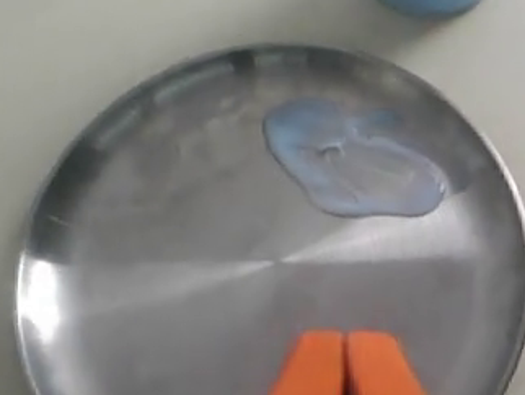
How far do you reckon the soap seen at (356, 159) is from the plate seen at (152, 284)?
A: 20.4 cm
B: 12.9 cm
B
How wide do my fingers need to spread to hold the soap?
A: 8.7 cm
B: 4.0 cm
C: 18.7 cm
A
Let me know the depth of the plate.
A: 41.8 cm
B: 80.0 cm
A
